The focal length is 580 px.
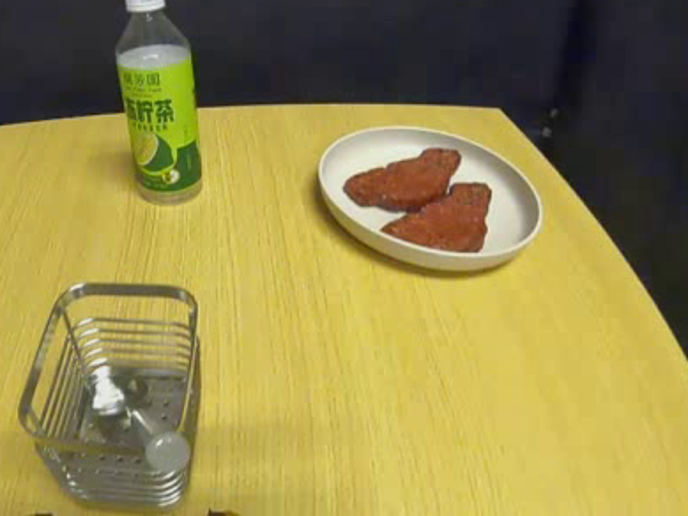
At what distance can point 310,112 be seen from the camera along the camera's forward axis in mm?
656

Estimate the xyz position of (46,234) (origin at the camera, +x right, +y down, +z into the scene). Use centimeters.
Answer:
(-24.5, -2.6, 43.8)

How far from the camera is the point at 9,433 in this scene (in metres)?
0.28

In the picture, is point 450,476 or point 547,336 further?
point 547,336

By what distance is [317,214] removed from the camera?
0.49 m

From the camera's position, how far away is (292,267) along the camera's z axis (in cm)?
43.3

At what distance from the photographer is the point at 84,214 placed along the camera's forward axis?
1.522 feet

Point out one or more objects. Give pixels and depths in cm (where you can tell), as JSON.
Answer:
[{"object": "white plate", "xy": [432, 197], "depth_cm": 50.1}, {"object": "metal wire basket", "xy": [115, 391]}, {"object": "green bottle", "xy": [158, 103], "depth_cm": 42.0}]

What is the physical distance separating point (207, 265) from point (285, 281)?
6.1 cm

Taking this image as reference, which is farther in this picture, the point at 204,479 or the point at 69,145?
the point at 69,145

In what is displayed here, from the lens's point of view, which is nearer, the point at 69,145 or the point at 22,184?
the point at 22,184

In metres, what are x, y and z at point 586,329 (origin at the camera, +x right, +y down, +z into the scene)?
(0.192, 0.056, 0.417)

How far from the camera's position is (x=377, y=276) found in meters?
0.43

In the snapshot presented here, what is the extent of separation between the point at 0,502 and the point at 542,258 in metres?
0.45

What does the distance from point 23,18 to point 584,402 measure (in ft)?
2.39

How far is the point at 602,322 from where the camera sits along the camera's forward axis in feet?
1.40

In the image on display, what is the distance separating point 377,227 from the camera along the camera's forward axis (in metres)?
0.48

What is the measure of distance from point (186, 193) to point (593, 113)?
71.1 centimetres
